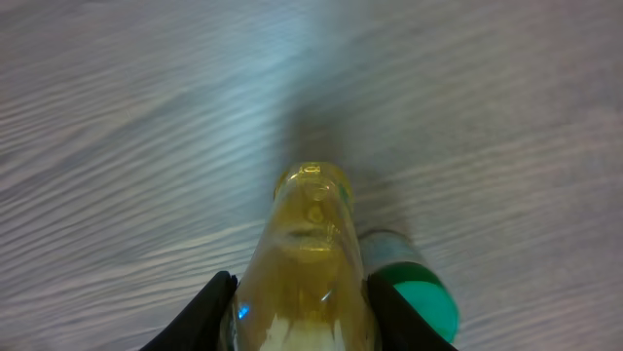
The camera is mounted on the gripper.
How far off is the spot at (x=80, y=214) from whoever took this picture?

271 mm

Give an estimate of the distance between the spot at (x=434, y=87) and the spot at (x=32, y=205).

355 mm

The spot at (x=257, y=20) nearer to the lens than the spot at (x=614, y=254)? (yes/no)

yes

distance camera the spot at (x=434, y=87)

259 mm

